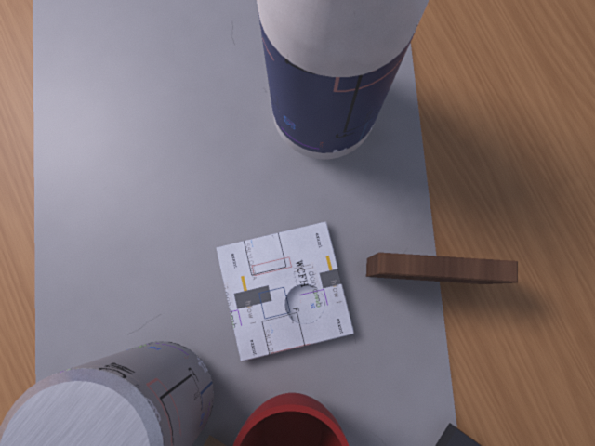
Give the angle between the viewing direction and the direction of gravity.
about 8 deg
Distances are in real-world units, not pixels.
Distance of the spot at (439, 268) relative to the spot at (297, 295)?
about 0.09 m
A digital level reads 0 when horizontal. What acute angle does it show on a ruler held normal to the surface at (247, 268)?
about 90 deg
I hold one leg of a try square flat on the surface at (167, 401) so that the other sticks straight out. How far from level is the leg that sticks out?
about 0 deg
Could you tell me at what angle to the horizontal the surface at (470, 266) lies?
about 0 deg
